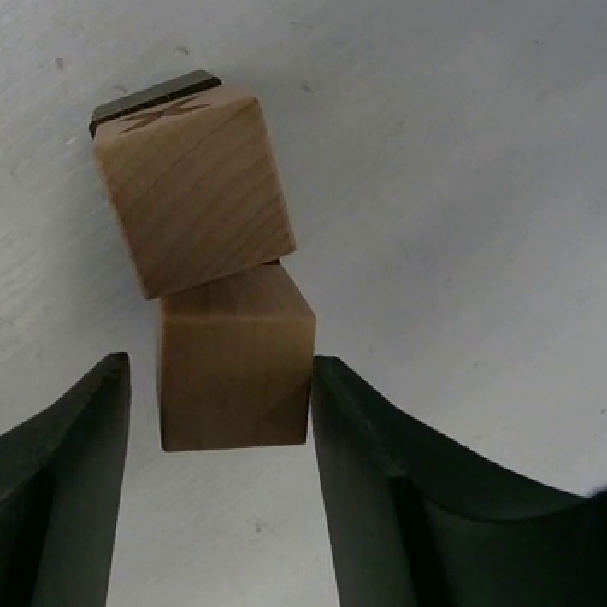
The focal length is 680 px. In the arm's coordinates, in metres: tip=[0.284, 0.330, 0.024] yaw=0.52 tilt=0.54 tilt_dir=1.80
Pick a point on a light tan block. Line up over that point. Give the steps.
Light tan block: at (235, 387)
Going straight down, the gripper lands at: (226, 344)
Offset right in the image ≈ -0.001 m
Offset up in the image ≈ 0.000 m
Image right, in the arm's axes = (cos(yaw), sin(yaw)) = (cos(0.52), sin(0.52)) = (0.868, 0.497)
Image up, in the arm's axes = (-sin(yaw), cos(yaw)) = (-0.497, 0.868)
Move = offset right × image right + offset up × image up = -0.001 × (0.868, 0.497) + 0.000 × (-0.497, 0.868) = (-0.001, 0.000) m
Target = tip + move = (0.284, 0.330) + (-0.001, 0.000) = (0.283, 0.330) m
Length of the move = √((-0.001)² + 0.000²) = 0.001 m
Lined up to begin with (within 0.02 m)? 0.001 < 0.02, so yes
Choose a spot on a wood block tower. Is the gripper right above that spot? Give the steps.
Wood block tower: at (194, 185)
Going straight down, the gripper lands at: (226, 344)
Offset right in the image ≈ -0.009 m
Offset up in the image ≈ 0.041 m
Image right, in the arm's axes = (cos(yaw), sin(yaw)) = (cos(0.52), sin(0.52)) = (0.868, 0.497)
Image up, in the arm's axes = (-sin(yaw), cos(yaw)) = (-0.497, 0.868)
Move = offset right × image right + offset up × image up = -0.009 × (0.868, 0.497) + 0.041 × (-0.497, 0.868) = (-0.028, 0.031) m
Target = tip + move = (0.284, 0.330) + (-0.028, 0.031) = (0.256, 0.361) m
Length of the move = √((-0.028)² + 0.031²) = 0.042 m
Lined up (within 0.02 m)? 0.042 ≥ 0.02, so no
